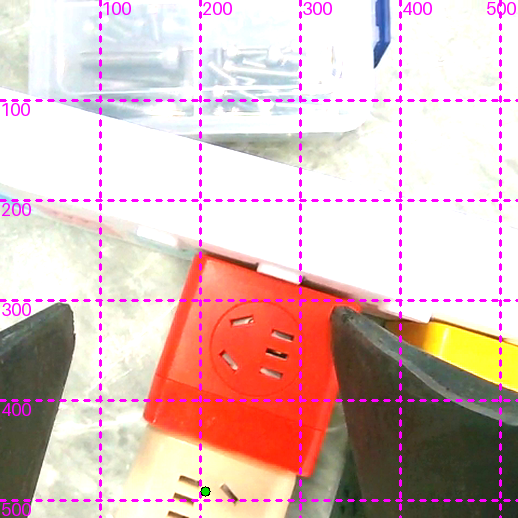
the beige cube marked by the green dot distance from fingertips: 63 mm
